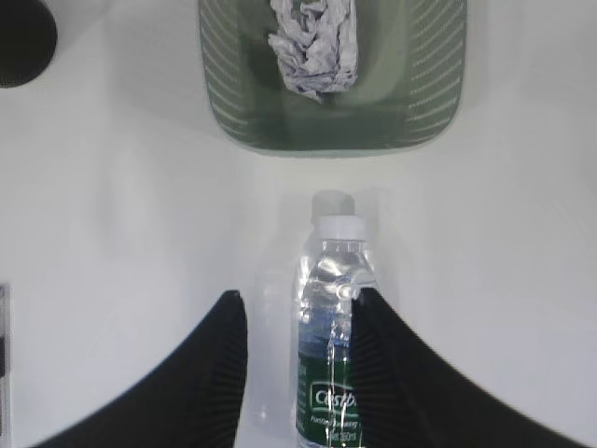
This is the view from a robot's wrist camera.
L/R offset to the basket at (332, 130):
right by 3.1 centimeters
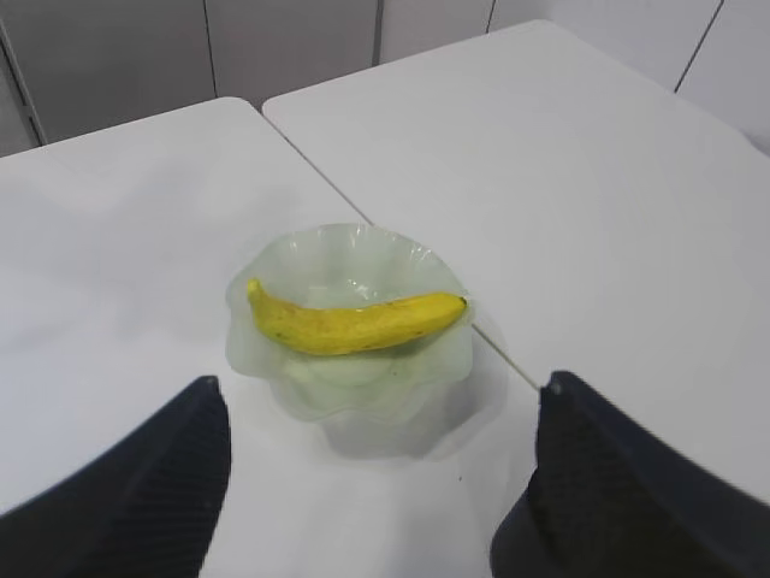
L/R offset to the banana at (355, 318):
left by 1.6 centimeters
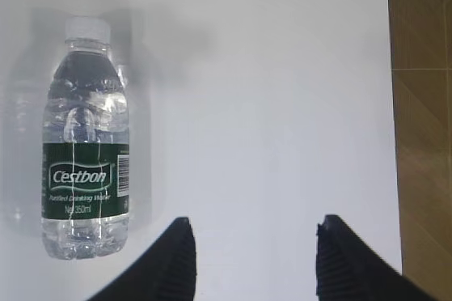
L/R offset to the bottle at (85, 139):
left by 11.8 centimeters
